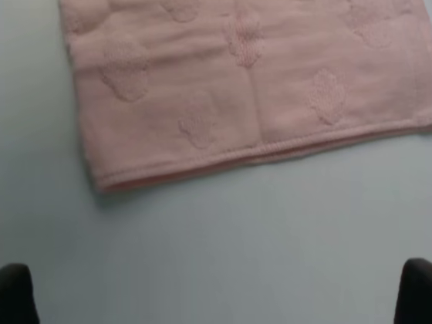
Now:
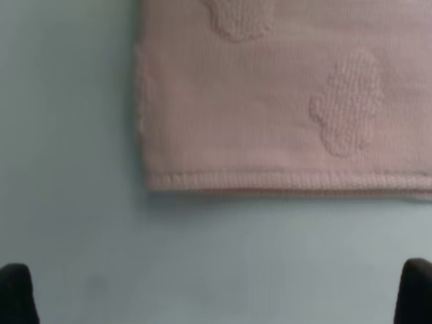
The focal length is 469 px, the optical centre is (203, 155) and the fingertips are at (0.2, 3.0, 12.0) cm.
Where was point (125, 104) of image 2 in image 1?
[76, 147]
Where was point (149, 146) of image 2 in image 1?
[92, 165]
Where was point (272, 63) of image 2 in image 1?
[153, 107]
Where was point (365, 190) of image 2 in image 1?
[221, 164]
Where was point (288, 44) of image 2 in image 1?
[160, 96]
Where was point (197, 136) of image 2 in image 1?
[118, 153]
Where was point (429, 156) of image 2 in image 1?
[249, 136]
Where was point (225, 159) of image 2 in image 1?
[137, 162]
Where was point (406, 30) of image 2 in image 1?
[220, 76]
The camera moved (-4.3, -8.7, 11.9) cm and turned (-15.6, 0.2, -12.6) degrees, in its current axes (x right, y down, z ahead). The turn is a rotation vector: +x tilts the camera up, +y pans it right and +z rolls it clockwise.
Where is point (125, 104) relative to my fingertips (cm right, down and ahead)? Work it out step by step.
Same point in image 1: (76, 147)
Lens distortion: small
Corrected for the turn = (76, 147) rotated by (15.6, -0.2, 12.6) degrees = (87, -14)
Shift in y = -14 - 104 = -118 px
Pixels from centre = -14 - 155 = -169 px
Depth = (focal length × move down - pixels from centre × move ahead) / shift = (469 × (-8.7) - (-169) × 11.9) / (-118) = (-4080.3 - (-2011.1)) / (-118) = -2069.2 / (-118) = 17.5 cm
Right of the camera = (x - centre x) × depth / focal length = (125 - 203) × 17.5 / 469 = -2.9 cm
Down from the camera = (y - centre y) × depth / focal length = (104 - 155) × 17.5 / 469 = -1.9 cm
Offset = (right, down, depth) - fingertips = (-2.9, -1.9, 17.5) - (0.2, 3.0, 12.0) = (-3.1, -4.9, 5.5) cm
Would the fingertips close on that exact spot? no
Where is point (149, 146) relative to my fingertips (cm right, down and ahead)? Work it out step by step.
Same point in image 1: (92, 165)
Lens distortion: small
Corrected for the turn = (92, 165) rotated by (15.6, -0.2, 12.6) degrees = (101, 10)
Shift in y = 10 - 146 = -136 px
Pixels from centre = 10 - 155 = -145 px
Depth = (focal length × move down - pixels from centre × move ahead) / shift = (469 × (-8.7) - (-145) × 11.9) / (-136) = (-4080.3 - (-1725.5)) / (-136) = -2354.8 / (-136) = 17.3 cm
Right of the camera = (x - centre x) × depth / focal length = (149 - 203) × 17.3 / 469 = -2.0 cm
Down from the camera = (y - centre y) × depth / focal length = (146 - 155) × 17.3 / 469 = -0.3 cm
Offset = (right, down, depth) - fingertips = (-2.0, -0.3, 17.3) - (0.2, 3.0, 12.0) = (-2.2, -3.3, 5.3) cm
Would the fingertips close on that exact spot? no
